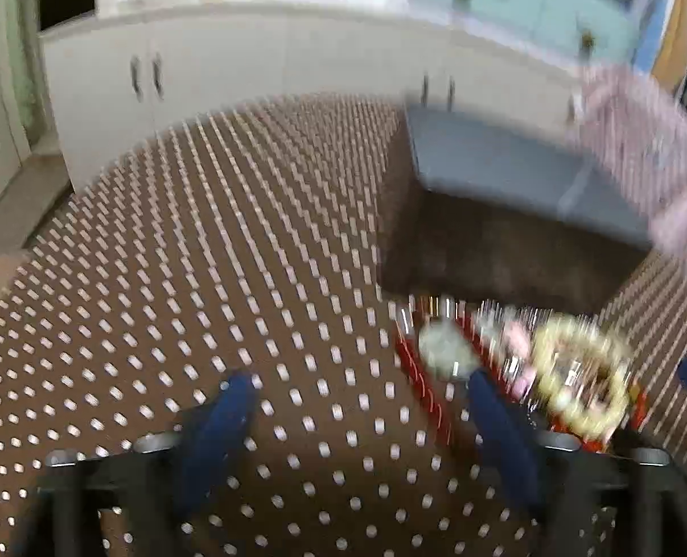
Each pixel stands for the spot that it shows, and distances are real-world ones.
the spot at (427, 200)–the spot at (103, 516) distance - 167 mm
measured depth of the spot at (388, 345) - 149 mm
range to the spot at (465, 540) - 96 mm
